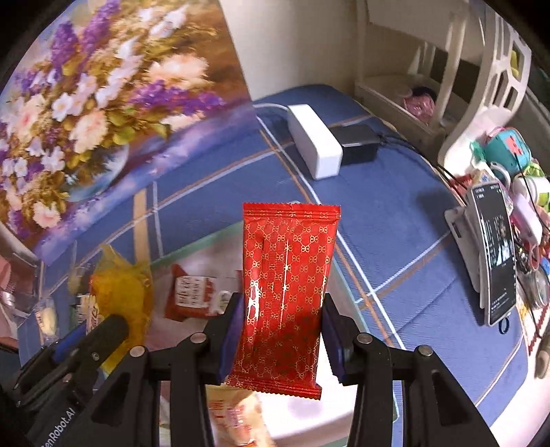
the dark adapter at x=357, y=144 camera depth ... 0.222 m
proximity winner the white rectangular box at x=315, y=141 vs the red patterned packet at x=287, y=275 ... The red patterned packet
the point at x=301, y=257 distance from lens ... 0.113 m
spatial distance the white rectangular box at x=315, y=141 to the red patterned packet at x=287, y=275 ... 0.169 m
